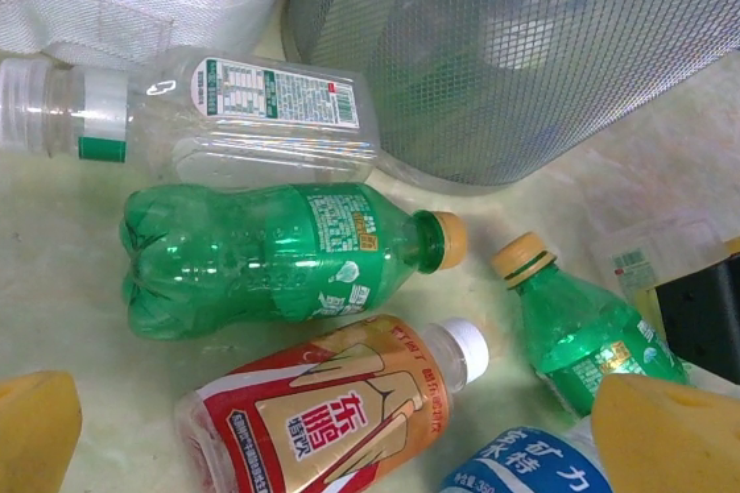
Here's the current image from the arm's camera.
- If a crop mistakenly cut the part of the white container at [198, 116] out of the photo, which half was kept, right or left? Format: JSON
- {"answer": "right"}
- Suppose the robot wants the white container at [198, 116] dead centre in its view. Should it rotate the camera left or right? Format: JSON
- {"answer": "left"}
